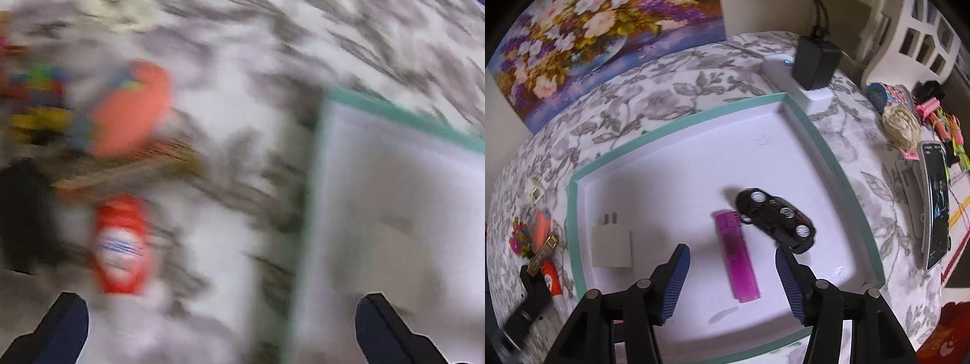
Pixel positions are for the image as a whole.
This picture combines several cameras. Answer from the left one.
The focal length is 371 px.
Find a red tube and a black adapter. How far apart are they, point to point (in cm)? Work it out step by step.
Red tube: at (120, 246), depth ≈ 18.1 cm
Black adapter: at (25, 214), depth ≈ 16.0 cm
Offset across the image ≈ 4.7 cm
Depth offset = 18.1 − 16.0 = 2.1 cm
Distance = √(offset across the image² + depth offset²) = √(4.7² + 2.1²) = 5.1 cm
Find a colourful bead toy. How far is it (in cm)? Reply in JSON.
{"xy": [44, 102], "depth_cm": 18.4}
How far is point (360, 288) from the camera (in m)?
0.180
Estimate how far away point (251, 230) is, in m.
0.211
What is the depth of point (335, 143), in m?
0.232
